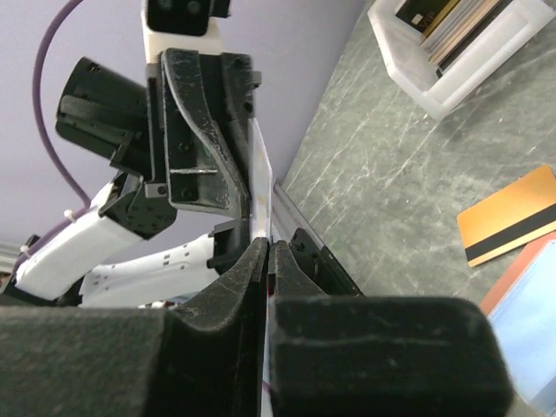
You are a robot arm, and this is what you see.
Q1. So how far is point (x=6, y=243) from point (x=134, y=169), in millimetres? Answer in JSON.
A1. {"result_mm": 532}

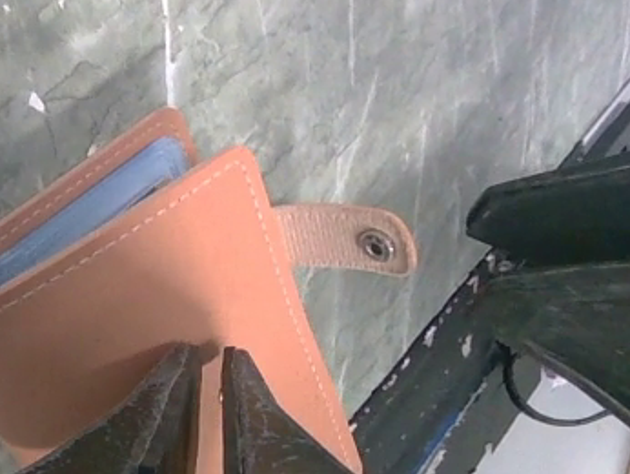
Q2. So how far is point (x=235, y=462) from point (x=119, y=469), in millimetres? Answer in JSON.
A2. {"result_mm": 14}

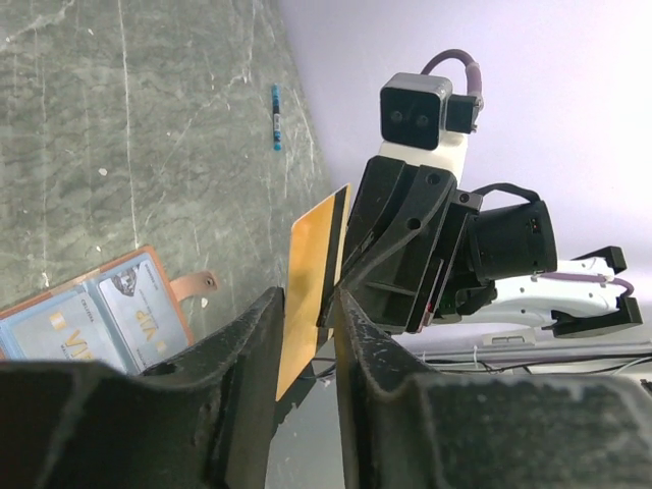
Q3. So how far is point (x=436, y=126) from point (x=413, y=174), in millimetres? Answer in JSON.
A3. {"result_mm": 36}

